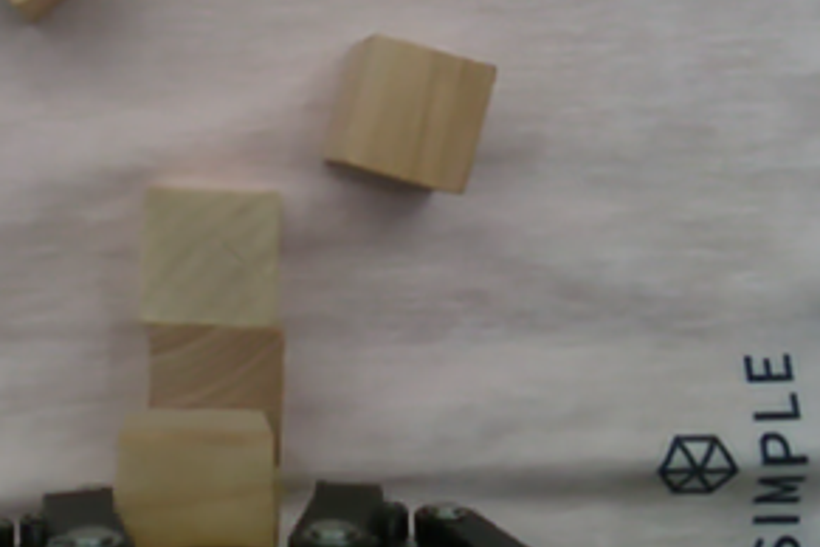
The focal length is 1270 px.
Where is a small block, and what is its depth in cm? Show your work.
Pixel: (215, 365)
Edge pixels: (150, 391), (283, 391)
Apparent span = 283 - 150 = 133 px
True span ≈ 2.9 cm
Distance = focal length × true span / apparent span = 1270 × 2.9 / 133 = 27.7 cm
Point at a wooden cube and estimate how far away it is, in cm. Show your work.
Pixel: (209, 229)
Edge pixels: (141, 255), (277, 259)
Apparent span = √((277 - 141)² + (259 - 255)²) = 136 px
True span ≈ 3.0 cm
Distance = focal length × true span / apparent span = 1270 × 3.0 / 136 = 28.0 cm
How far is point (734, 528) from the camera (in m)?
0.31
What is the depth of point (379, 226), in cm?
30.9
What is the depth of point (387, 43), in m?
0.28
